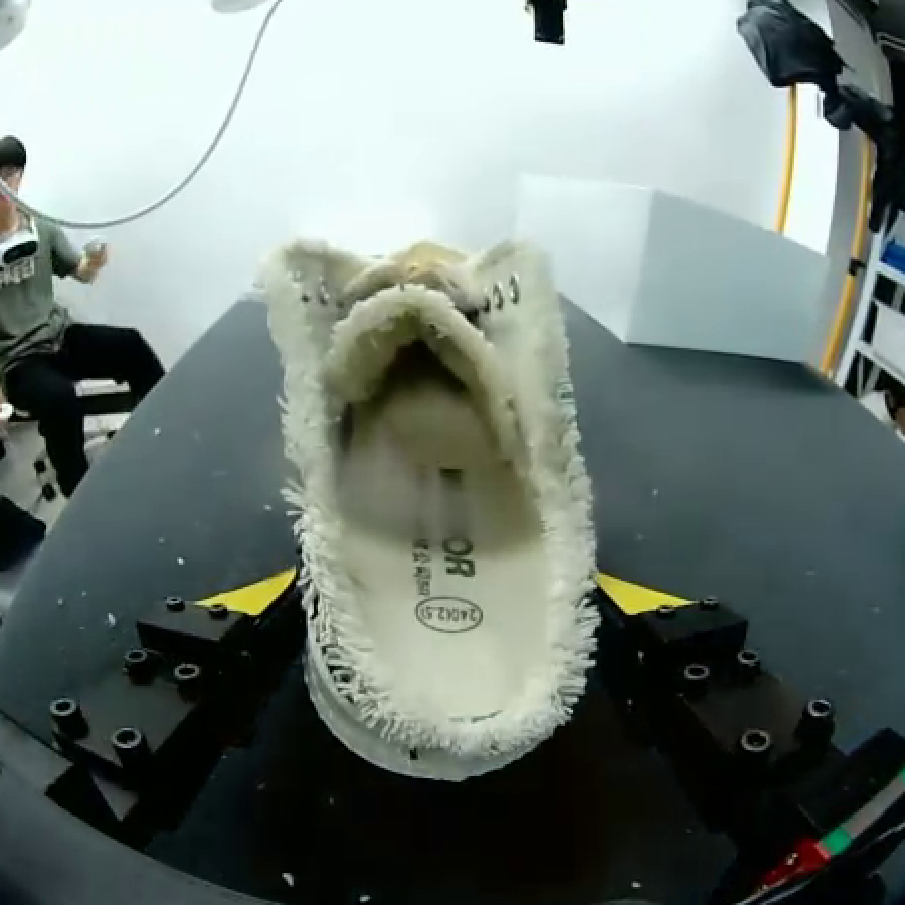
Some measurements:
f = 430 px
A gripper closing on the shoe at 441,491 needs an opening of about 72 millimetres.
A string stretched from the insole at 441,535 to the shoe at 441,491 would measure 17 millimetres.
